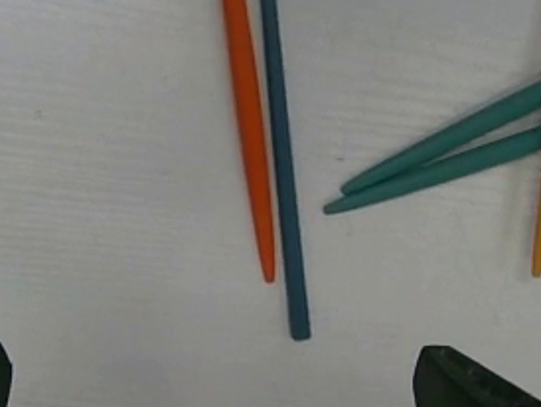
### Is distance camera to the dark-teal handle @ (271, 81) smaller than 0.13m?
No

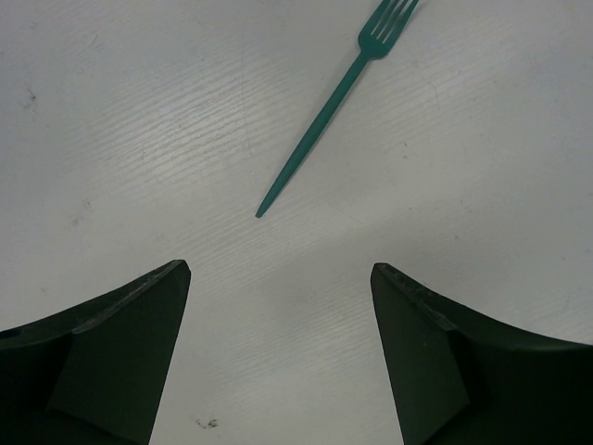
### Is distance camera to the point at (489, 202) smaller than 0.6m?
Yes

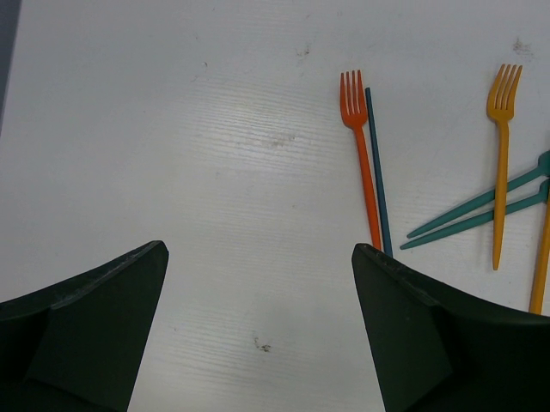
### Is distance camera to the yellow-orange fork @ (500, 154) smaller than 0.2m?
No

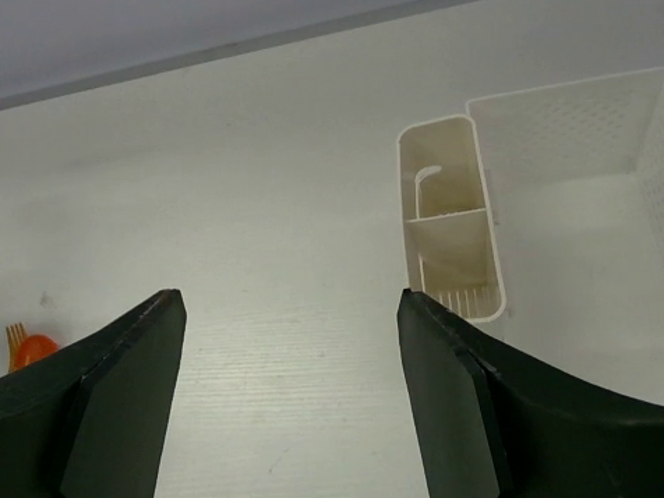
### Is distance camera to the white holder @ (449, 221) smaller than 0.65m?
Yes

